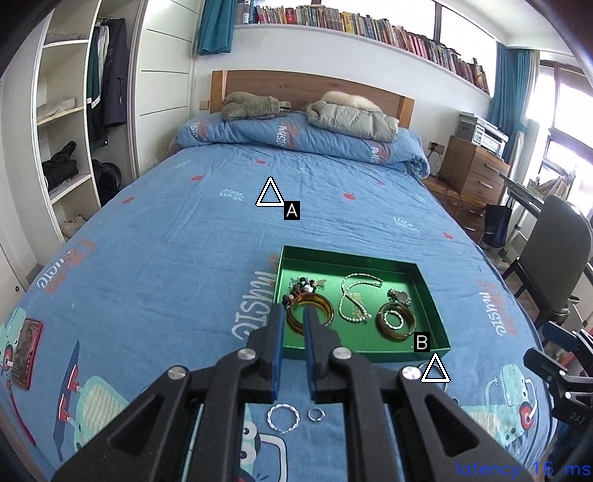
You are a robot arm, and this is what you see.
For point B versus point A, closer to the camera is point B.
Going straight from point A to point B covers 26.1 in.
